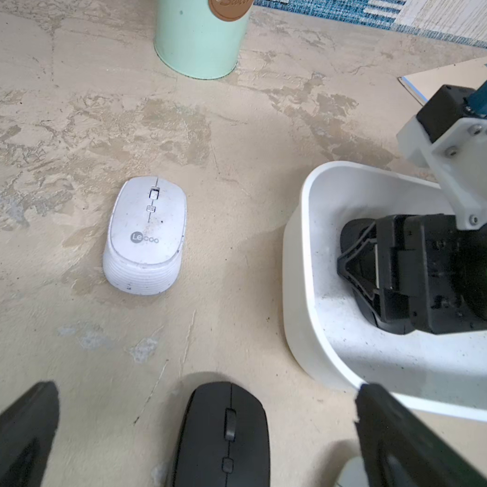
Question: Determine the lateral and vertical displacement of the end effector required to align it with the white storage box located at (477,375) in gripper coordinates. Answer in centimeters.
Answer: 21.9 right, then 13.3 down

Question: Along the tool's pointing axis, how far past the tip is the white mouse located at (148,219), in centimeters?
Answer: 14.6

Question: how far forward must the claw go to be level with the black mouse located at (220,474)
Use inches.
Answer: 1.2

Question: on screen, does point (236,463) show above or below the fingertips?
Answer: below

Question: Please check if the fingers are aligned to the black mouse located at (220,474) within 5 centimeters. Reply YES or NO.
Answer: NO

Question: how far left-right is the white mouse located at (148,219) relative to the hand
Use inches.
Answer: 1.8 left

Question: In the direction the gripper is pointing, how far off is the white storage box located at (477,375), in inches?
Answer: 4.4

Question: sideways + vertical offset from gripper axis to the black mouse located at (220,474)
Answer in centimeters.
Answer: 0.5 right, then 10.3 down

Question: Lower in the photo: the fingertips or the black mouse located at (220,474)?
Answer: the black mouse located at (220,474)

